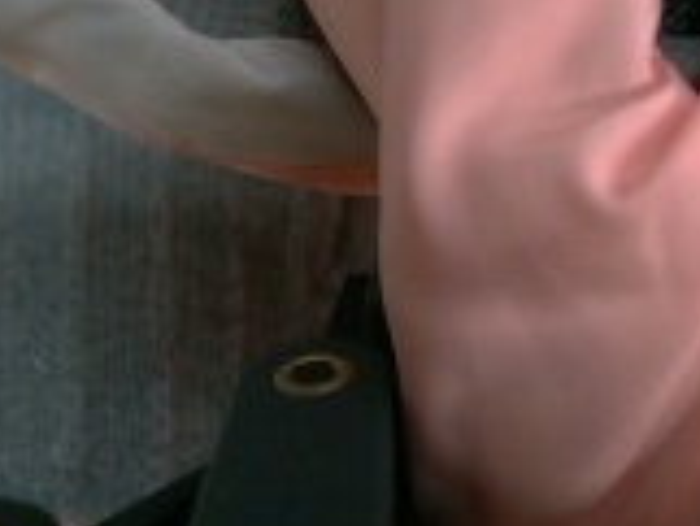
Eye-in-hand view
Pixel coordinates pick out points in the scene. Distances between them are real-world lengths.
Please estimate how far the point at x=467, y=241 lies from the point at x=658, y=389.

1.7 cm

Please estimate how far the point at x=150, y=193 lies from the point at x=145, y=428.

4.4 cm

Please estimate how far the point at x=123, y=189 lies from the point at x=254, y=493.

13.5 cm

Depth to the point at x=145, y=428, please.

18.6 cm

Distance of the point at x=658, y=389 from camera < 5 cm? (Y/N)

N

